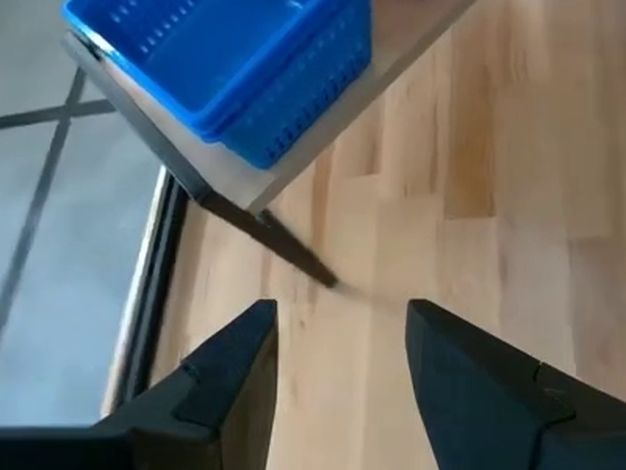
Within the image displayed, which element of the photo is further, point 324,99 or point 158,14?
point 158,14

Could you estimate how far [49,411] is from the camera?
147.6 centimetres

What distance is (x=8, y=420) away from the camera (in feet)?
4.966

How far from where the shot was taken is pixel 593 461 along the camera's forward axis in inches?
2.00

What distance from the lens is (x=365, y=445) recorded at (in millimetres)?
347

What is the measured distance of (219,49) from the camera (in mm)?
321

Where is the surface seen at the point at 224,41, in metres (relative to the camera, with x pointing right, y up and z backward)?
(-0.056, 0.123, -0.321)

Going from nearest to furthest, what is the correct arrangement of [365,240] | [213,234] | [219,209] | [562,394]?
[562,394] → [219,209] → [365,240] → [213,234]

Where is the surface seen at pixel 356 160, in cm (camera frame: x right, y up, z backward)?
(3.7, 6.4, -44.0)

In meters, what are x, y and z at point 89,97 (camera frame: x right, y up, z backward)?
(-0.909, 0.558, -2.041)

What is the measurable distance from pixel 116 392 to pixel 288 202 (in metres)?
0.215

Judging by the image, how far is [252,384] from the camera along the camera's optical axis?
7.2cm

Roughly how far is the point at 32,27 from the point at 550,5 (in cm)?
267.1

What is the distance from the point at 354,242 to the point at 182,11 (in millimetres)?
209

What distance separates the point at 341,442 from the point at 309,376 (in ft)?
0.171

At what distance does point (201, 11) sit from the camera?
331mm

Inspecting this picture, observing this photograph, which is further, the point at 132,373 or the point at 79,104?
the point at 79,104

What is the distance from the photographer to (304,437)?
363 mm

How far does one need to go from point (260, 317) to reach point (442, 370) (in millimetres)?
33

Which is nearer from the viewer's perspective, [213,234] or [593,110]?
[593,110]

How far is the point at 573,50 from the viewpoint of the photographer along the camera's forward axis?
0.409 metres

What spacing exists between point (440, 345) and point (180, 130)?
0.252 m

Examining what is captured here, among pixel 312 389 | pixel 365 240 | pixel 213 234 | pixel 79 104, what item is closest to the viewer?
pixel 312 389
